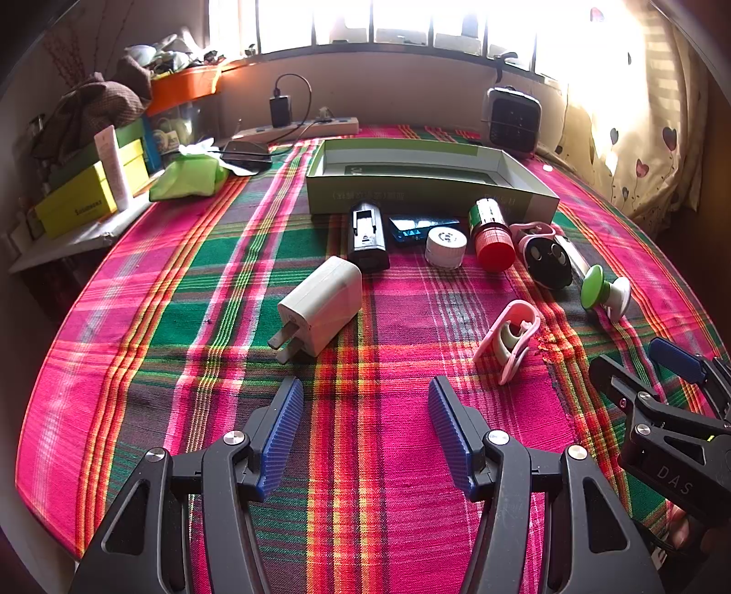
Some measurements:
Someone directly behind the camera, looking where it looks, wants to face the pink clip. Should they turn left or right?
right
Which way must the camera pan, right or left, for the pink clip to leave the frame without ever passing the middle?
left
Which side of centre would the red-capped bottle at (491, 232) appear on in a copy of this photo wrongly mirrored left-to-right once, right or left?
left
If y counts upward from the bottom of the image, does max(y of the pink clip, y of the red-capped bottle at (491, 232)) equal the y of the pink clip?
no
Turn this picture through a half turn: is the red-capped bottle at (491, 232) then on the right or left of it?
left
